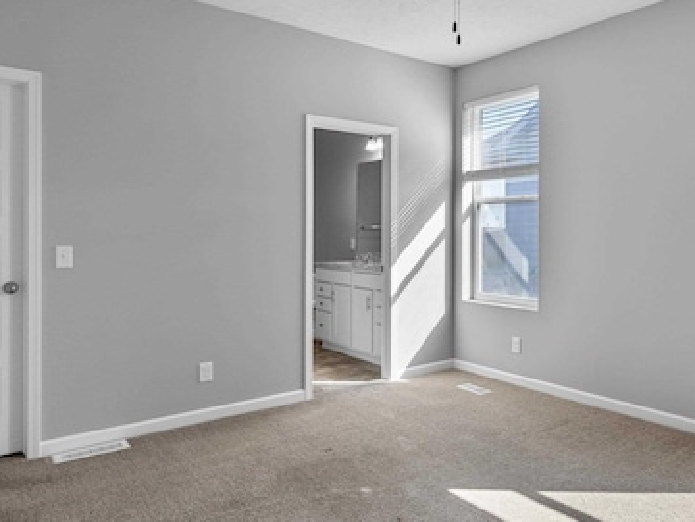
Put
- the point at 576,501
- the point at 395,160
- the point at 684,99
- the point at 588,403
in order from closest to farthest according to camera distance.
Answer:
the point at 576,501 → the point at 684,99 → the point at 588,403 → the point at 395,160

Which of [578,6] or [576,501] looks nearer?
[576,501]

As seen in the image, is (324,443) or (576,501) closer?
(576,501)

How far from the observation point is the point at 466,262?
518cm

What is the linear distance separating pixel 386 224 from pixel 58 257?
2.40 metres

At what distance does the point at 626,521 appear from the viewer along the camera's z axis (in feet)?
8.17

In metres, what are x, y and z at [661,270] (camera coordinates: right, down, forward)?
(2.05, 0.07, 3.63)

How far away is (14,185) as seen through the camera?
11.5ft

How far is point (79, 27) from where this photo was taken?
3585 millimetres

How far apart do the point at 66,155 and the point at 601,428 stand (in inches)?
141

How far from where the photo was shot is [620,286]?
12.8 ft

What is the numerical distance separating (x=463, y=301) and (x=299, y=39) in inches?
101

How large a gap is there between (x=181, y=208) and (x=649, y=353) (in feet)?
10.4

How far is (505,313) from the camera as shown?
15.8 feet

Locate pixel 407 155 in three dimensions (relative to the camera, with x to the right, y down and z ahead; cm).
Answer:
(52, -90, 497)

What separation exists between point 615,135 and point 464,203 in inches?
62.7

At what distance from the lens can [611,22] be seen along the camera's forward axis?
3851 millimetres

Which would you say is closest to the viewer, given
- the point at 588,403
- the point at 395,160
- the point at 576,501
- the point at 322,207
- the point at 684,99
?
the point at 576,501

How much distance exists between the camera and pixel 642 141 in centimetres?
370

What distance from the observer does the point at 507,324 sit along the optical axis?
480 cm

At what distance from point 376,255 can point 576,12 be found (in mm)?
3286

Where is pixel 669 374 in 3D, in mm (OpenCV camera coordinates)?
(2073, 734, 3615)

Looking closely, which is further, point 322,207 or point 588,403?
point 322,207
